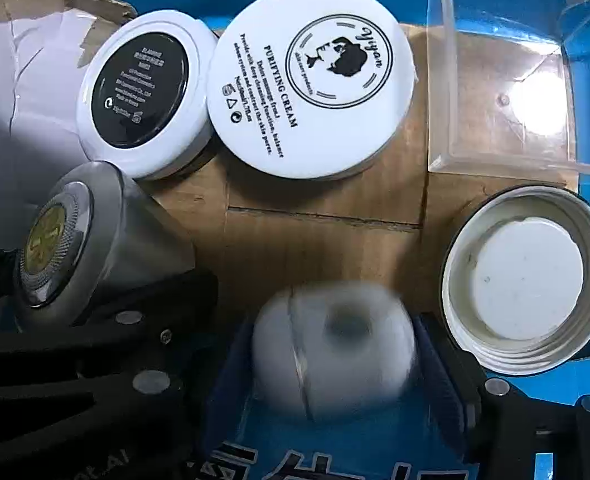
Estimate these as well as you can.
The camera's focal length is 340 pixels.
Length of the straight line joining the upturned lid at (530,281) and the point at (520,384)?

Best guess: 0.040 m.

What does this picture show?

It shows a black gripper with a blurry whitish object between its jaws, above a collection of round containers and a clear plastic box on cardboard and a blue surface.

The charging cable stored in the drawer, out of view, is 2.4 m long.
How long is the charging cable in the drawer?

2.4 m

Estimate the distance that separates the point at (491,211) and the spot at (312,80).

About 0.065 m, straight-line.

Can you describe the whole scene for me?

A black gripper reaches in from the bottom of the view, with a blurry whitish rounded object between its jaws. Around it are two white round containers with printed tops, a silvery item with a gold-coloured disc, a clear plastic box and a round open piece with a white disc inside. They sit over brown cardboard and a blue printed surface.

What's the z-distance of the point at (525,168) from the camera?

0.103 m or so.

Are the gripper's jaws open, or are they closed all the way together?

Open, around a whitish object

